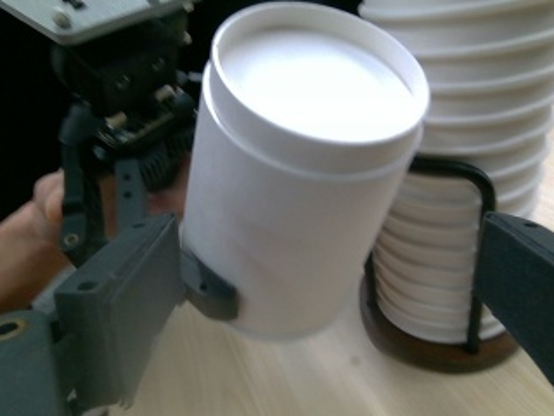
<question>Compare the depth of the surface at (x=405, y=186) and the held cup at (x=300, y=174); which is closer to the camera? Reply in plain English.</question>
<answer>For the surface at (x=405, y=186) versus the held cup at (x=300, y=174), closer to the camera is the held cup at (x=300, y=174).</answer>
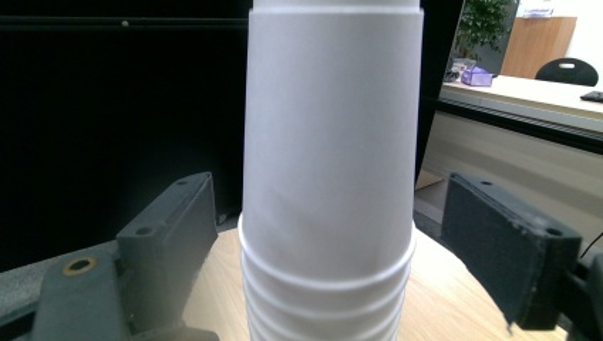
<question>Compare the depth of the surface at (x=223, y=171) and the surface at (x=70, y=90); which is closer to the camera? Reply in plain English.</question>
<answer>For the surface at (x=223, y=171) versus the surface at (x=70, y=90), closer to the camera is the surface at (x=70, y=90).</answer>
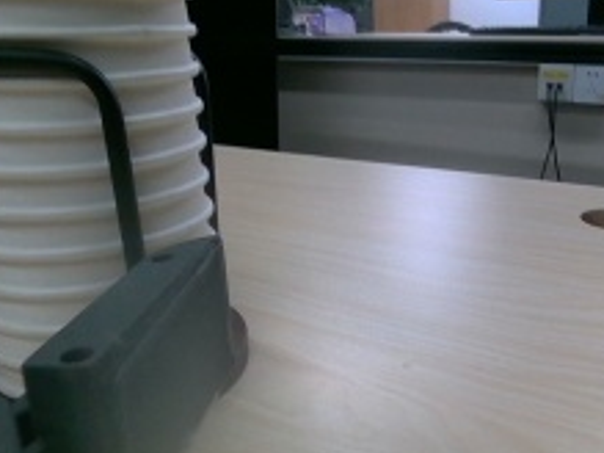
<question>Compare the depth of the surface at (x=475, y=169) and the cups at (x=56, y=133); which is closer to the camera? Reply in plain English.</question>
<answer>For the surface at (x=475, y=169) versus the cups at (x=56, y=133), closer to the camera is the cups at (x=56, y=133).</answer>
